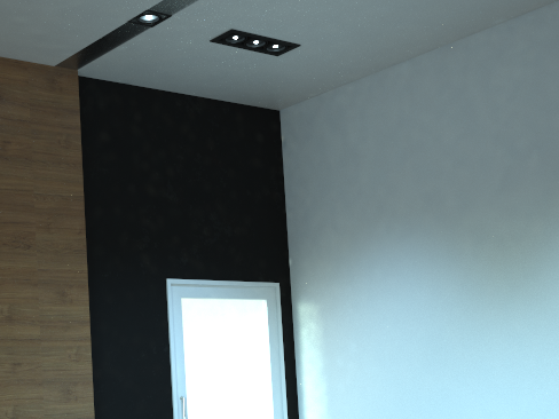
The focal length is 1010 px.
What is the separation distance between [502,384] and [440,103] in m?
2.15

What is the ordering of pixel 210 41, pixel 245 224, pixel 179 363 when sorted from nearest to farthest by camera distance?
pixel 210 41
pixel 179 363
pixel 245 224

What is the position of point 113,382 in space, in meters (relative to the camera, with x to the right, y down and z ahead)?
(-1.25, 1.31, 7.54)

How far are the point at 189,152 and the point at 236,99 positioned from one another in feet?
2.24

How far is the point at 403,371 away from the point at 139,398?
2.06 meters

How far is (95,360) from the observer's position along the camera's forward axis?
7468 mm

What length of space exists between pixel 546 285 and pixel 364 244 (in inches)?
67.6

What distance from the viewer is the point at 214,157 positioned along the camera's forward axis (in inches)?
339

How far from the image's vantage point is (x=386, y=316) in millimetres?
8084

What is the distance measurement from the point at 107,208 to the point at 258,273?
5.13 ft

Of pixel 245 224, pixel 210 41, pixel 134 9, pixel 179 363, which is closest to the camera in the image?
pixel 134 9

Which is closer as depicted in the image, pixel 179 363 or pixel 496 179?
pixel 496 179

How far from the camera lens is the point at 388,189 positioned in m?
8.18

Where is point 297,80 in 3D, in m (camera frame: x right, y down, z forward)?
(0.13, -1.03, 8.43)

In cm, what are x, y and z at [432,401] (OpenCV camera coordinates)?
(115, 145, 767)

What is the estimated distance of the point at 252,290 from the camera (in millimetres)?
8634

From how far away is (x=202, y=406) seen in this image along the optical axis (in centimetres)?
808

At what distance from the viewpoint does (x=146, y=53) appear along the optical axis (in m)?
7.50

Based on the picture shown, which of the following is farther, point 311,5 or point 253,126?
point 253,126

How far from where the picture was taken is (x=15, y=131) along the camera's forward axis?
7275mm

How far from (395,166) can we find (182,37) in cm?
202

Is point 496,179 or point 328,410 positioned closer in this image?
point 496,179

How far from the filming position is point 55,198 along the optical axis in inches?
291
